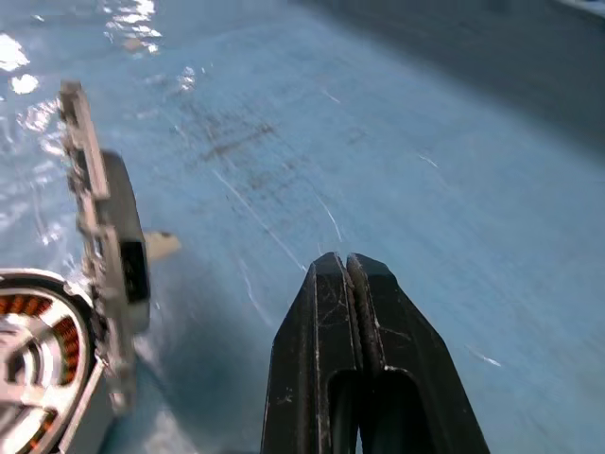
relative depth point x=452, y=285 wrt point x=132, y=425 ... 4.3 centimeters
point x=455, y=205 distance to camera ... 22.9 centimeters
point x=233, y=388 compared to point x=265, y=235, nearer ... Point x=233, y=388
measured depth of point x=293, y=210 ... 22.5 centimeters
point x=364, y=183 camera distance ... 24.1 centimeters
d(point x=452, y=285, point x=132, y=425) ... 16.2 centimeters
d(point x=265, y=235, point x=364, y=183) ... 7.5 centimeters
